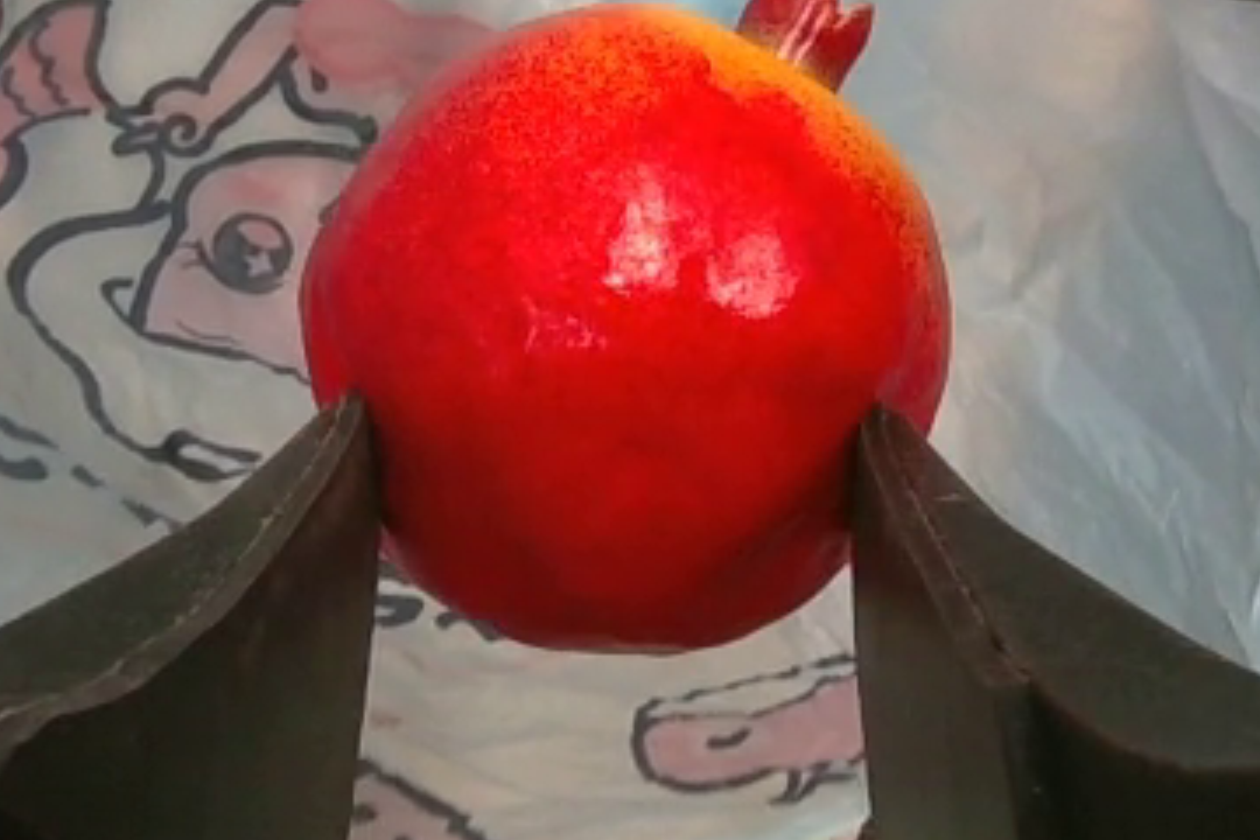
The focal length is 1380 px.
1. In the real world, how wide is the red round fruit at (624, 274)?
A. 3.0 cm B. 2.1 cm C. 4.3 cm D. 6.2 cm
D.
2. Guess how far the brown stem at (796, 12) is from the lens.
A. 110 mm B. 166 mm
B.
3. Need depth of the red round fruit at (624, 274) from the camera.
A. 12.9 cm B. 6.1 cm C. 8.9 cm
A.
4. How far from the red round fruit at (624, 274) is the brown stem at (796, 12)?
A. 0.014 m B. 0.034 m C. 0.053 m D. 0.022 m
C.
